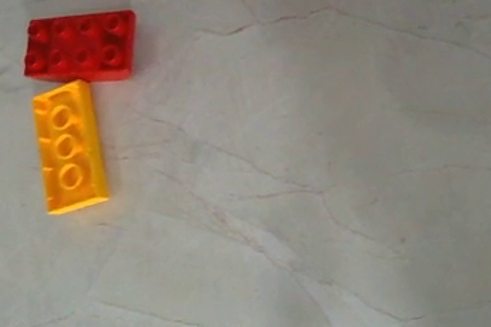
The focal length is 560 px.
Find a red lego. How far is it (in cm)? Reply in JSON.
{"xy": [85, 46], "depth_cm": 28.3}
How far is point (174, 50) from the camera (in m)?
0.29
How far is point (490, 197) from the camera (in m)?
0.22
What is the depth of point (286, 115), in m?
0.26
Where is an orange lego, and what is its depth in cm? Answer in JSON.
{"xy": [75, 183], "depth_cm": 28.3}
